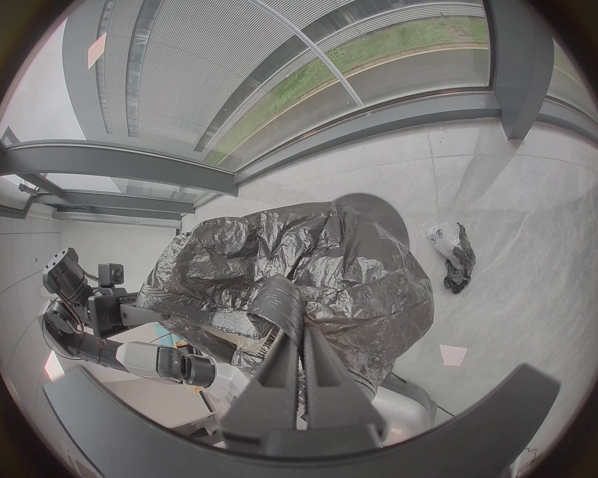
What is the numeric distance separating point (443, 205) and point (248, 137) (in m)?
0.83

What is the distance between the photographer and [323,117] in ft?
1.76

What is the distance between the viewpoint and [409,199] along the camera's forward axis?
1.388 ft

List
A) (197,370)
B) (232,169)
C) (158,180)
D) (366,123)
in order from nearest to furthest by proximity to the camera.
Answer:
(197,370)
(366,123)
(158,180)
(232,169)

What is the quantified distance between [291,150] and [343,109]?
0.31 m

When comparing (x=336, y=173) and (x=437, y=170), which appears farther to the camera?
(x=336, y=173)

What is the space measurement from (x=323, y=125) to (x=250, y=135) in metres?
0.35

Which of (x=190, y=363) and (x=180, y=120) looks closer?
(x=190, y=363)

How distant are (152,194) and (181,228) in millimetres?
1615

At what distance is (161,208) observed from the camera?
175.3 centimetres

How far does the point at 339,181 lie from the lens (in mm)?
588

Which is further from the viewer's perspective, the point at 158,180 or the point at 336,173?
the point at 158,180

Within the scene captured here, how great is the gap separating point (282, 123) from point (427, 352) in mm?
981

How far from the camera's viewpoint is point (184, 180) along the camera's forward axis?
0.85 meters

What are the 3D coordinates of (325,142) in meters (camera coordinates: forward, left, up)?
(0.578, -0.107, 0.387)

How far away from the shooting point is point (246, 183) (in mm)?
1066

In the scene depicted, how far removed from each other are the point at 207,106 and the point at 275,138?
1.124ft

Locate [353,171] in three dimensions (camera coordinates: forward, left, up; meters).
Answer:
(0.549, -0.199, 0.250)

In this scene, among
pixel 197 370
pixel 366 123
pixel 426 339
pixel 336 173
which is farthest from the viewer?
pixel 336 173

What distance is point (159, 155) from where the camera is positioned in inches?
28.02

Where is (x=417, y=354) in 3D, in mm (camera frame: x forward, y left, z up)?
(369, -371, -359)

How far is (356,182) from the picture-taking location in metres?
0.54

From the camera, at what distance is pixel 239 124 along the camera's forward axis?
1.908 feet
